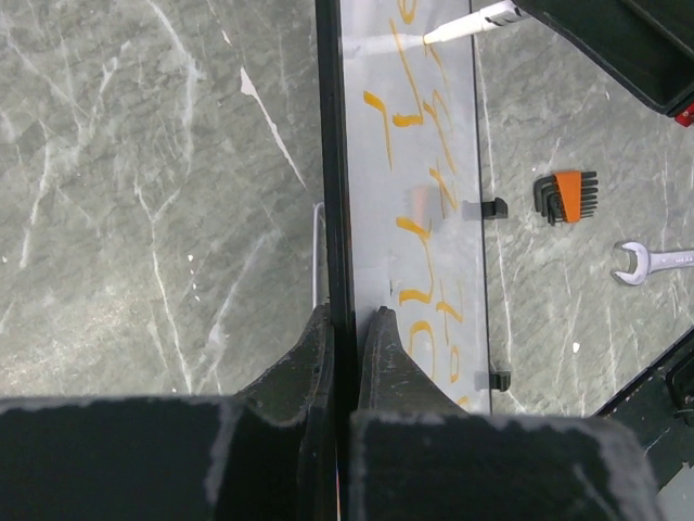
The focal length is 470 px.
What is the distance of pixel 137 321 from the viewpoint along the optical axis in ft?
1.101

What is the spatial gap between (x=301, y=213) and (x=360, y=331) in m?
0.257

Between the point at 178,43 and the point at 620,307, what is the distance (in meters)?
0.476

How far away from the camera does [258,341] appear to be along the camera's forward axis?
1.181ft

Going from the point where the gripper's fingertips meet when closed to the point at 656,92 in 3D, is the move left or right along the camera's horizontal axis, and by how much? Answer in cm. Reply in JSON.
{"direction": "right", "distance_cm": 12.7}

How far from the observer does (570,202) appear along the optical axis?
1.455 feet

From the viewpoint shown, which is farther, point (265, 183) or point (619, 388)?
point (619, 388)

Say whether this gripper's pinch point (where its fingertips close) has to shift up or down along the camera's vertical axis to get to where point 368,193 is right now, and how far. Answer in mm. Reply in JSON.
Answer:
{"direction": "up", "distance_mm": 38}

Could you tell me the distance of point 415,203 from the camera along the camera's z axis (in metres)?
0.180

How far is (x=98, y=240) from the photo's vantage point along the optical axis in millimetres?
329

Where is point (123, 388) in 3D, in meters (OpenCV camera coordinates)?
(-0.154, 0.088, 0.332)

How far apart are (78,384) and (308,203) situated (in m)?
0.203

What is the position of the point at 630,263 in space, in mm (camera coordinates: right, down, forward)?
(303, 3, 477)

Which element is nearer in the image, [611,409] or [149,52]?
[149,52]

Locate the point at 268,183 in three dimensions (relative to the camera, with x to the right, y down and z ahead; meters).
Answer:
(-0.059, -0.059, 0.364)

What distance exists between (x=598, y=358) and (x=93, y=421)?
51.6 centimetres

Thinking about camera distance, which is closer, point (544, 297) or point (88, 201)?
point (88, 201)

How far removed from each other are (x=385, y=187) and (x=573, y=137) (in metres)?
0.387

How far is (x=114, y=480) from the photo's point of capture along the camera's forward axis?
0.108 ft

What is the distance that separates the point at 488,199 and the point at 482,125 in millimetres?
68

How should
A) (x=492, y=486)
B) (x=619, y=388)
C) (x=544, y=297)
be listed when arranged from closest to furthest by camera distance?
(x=492, y=486) < (x=544, y=297) < (x=619, y=388)

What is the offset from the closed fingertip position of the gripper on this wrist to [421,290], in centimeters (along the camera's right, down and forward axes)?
(2.5, -0.7, 3.3)

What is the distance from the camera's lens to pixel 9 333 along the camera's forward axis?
313 mm

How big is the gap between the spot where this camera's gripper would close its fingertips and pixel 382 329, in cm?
2.9

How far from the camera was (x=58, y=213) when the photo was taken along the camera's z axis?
0.323 meters

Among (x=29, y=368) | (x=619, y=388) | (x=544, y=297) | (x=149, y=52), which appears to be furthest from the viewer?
(x=619, y=388)

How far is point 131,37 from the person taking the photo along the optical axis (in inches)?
13.30
